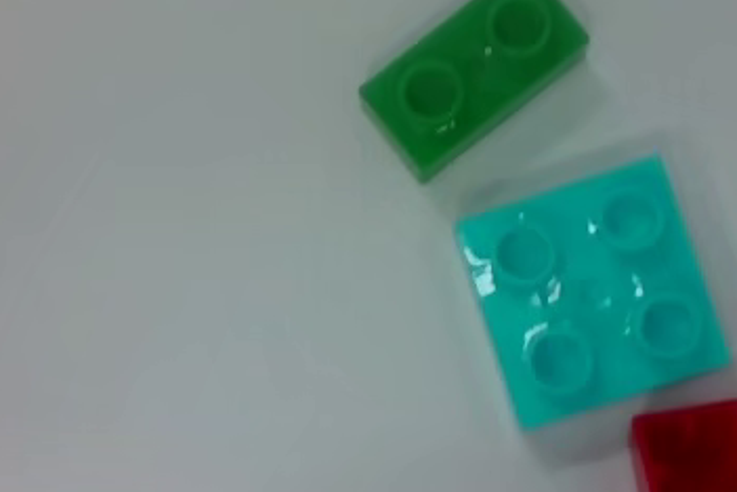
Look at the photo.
Before I do anything, I need to know how wide the cyan block near (597, 308) is.
approximately 31mm

How long is the green block near (513, 41) at its longest point?
approximately 32mm

What's the grasp width for the green block near (513, 41)?
approximately 16mm

What depth would a depth sensor at the camera report for the cyan block near (597, 308)?
approximately 179mm

How far from the cyan block near (597, 308) is the green block near (513, 41)?
approximately 41mm

How far does the camera sit from the green block near (513, 41)?
approximately 185mm

